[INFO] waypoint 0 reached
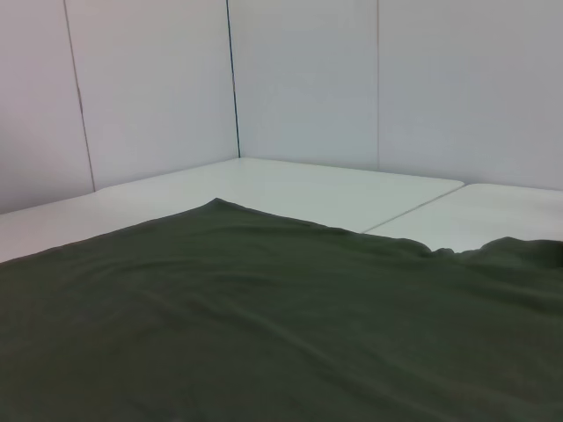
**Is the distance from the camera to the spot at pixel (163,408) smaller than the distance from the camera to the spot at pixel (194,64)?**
yes

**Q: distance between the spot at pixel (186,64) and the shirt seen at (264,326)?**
Straight line: 81.9 cm.

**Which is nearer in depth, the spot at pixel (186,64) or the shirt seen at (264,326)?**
The shirt seen at (264,326).

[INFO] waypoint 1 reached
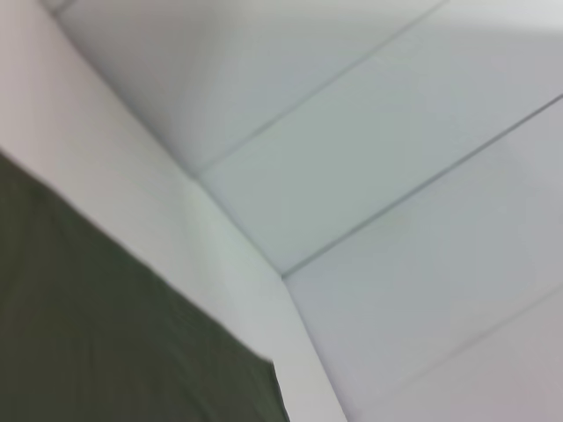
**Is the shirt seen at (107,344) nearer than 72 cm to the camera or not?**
yes

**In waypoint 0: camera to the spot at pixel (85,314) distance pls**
About 51.3 cm from the camera.

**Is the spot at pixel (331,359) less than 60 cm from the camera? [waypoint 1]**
no

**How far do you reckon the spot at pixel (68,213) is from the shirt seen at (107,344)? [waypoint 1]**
It's about 13.9 cm.

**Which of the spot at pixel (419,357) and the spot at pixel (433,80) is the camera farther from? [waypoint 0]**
The spot at pixel (433,80) sits farther back.

